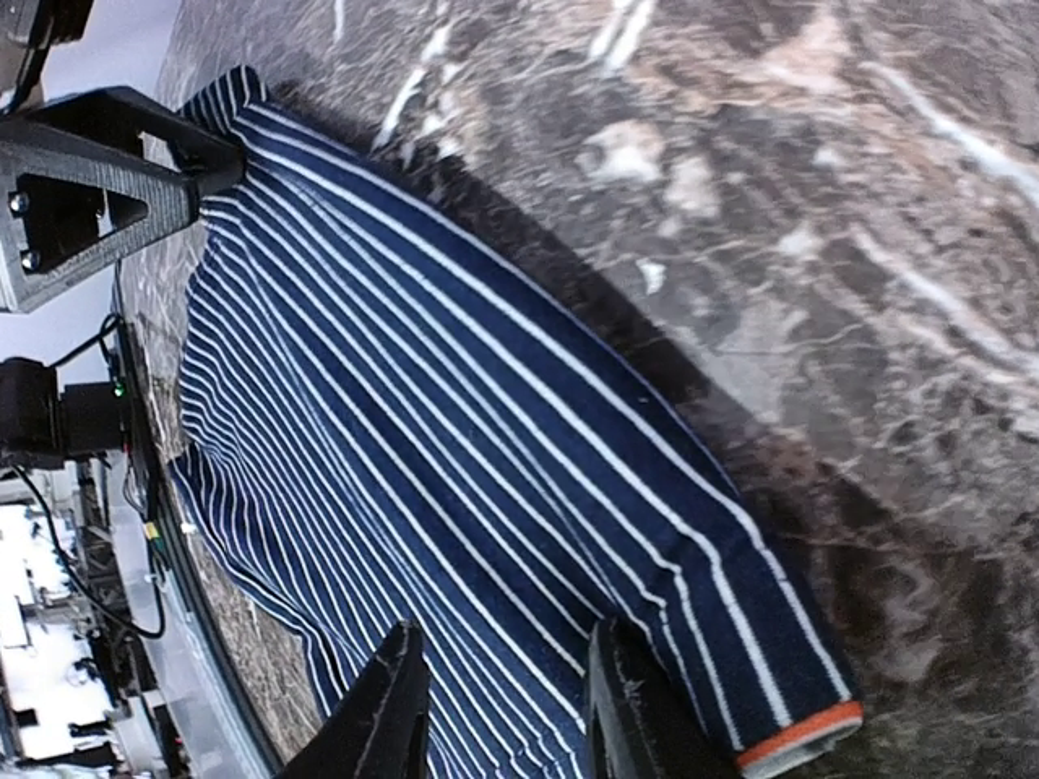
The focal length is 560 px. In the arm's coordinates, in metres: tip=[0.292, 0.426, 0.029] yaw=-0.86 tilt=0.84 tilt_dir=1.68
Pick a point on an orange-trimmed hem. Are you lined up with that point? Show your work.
Orange-trimmed hem: pixel (849, 713)
Where the gripper would land, going straight down: (538, 654)
Offset right in the picture ≈ 0.059 m
Offset up in the picture ≈ 0.009 m, ignoring height (the point only appears below the landing spot because of the viewpoint)
Picture right, in the arm's axes = (cos(yaw), sin(yaw)) = (cos(-0.86), sin(-0.86)) = (0.652, -0.758)
Picture up, in the arm's axes = (-sin(yaw), cos(yaw)) = (0.758, 0.652)
Move = offset right · picture right + offset up · picture up = 0.059 · (0.652, -0.758) + 0.009 · (0.758, 0.652) = (0.045, -0.039) m
New position = tip + move = (0.292, 0.426) + (0.045, -0.039) = (0.337, 0.387) m
Length of the move = √(0.045² + (-0.039)²) = 0.060 m
Lined up (within 0.02 m)? 0.060 ≥ 0.02, so no
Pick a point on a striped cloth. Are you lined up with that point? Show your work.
Striped cloth: pixel (419, 447)
Where the gripper would land, going straight down: (538, 654)
Offset right in the picture ≈ -0.035 m
Offset up in the picture ≈ 0.038 m
Picture right, in the arm's axes = (cos(yaw), sin(yaw)) = (cos(-0.86), sin(-0.86)) = (0.652, -0.758)
Picture up, in the arm's axes = (-sin(yaw), cos(yaw)) = (0.758, 0.652)
Move = offset right · picture right + offset up · picture up = -0.035 · (0.652, -0.758) + 0.038 · (0.758, 0.652) = (0.006, 0.051) m
New position = tip + move = (0.292, 0.426) + (0.006, 0.051) = (0.298, 0.477) m
Length of the move = √(0.006² + 0.051²) = 0.051 m
Lined up (within 0.02 m)? 0.051 ≥ 0.02, so no
